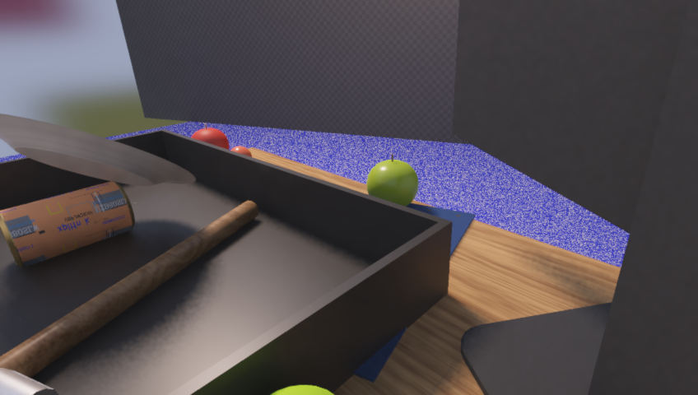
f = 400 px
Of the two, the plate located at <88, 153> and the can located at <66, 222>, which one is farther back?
The can
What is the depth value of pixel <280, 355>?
23.1 cm
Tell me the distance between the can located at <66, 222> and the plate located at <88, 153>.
11.5 cm
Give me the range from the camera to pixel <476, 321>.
33.9 cm
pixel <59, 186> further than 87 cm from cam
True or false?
False
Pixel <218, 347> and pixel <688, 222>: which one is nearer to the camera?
Pixel <688, 222>
